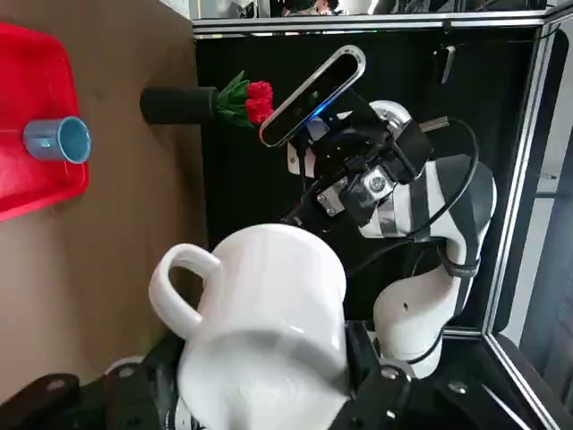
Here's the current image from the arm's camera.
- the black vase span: 20.0 cm.
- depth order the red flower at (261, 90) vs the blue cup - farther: The red flower.
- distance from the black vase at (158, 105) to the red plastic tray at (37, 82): 34.1 cm.
